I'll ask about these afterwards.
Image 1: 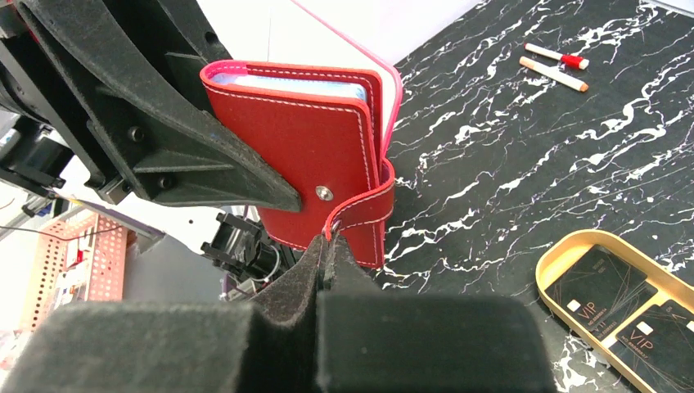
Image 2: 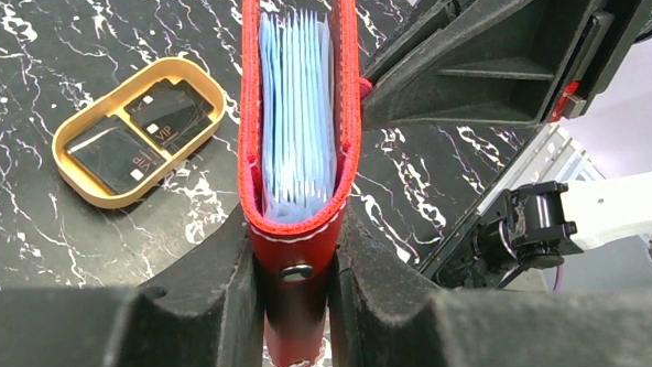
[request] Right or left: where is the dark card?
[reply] left
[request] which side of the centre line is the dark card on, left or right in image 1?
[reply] right
